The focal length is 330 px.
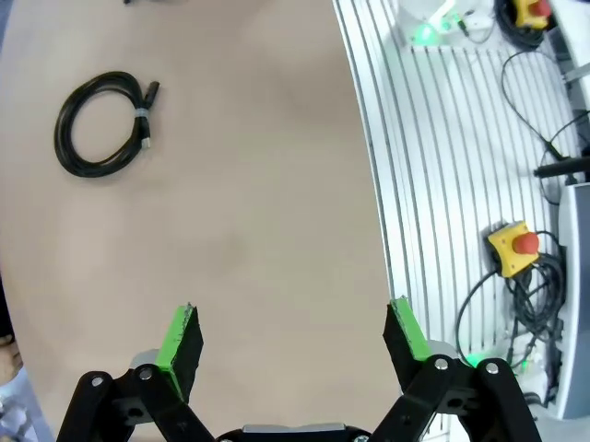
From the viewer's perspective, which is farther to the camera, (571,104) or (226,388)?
(571,104)

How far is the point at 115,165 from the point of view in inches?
15.11

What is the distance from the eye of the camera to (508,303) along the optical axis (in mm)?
555

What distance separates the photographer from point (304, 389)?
1.328ft

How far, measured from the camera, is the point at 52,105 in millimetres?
390

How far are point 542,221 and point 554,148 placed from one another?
0.533ft

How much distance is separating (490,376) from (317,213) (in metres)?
0.323

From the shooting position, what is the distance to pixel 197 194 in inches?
15.61

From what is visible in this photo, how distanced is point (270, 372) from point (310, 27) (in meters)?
0.459

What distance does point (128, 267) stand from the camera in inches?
15.64

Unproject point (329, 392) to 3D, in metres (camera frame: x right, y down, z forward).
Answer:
(0.046, 0.221, 0.405)

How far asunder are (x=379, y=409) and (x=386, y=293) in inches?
6.73

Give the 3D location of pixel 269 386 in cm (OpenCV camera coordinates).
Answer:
(-3.3, 20.9, 40.4)

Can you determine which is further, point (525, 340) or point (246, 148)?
point (525, 340)

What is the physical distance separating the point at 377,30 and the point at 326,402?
62.8 centimetres

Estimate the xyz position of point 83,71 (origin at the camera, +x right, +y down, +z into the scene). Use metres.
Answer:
(-0.314, -0.232, 0.389)

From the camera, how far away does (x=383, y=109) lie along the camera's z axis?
0.542 meters

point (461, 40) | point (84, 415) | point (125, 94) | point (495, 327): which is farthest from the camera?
point (495, 327)

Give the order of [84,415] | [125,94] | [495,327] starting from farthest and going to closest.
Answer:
[495,327] > [125,94] > [84,415]

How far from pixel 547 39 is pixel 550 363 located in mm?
751

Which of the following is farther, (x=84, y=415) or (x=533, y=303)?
(x=533, y=303)

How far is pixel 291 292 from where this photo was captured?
0.401 meters

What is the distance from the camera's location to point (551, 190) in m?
0.551
